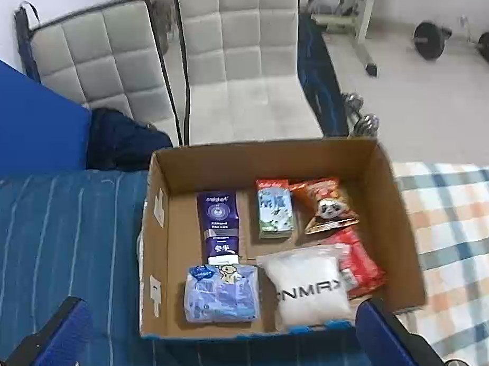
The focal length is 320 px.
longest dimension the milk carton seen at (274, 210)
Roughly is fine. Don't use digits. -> Ninety-one millimetres
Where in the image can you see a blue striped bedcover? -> (35, 247)
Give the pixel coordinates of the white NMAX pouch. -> (307, 295)
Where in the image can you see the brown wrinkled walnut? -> Not visible
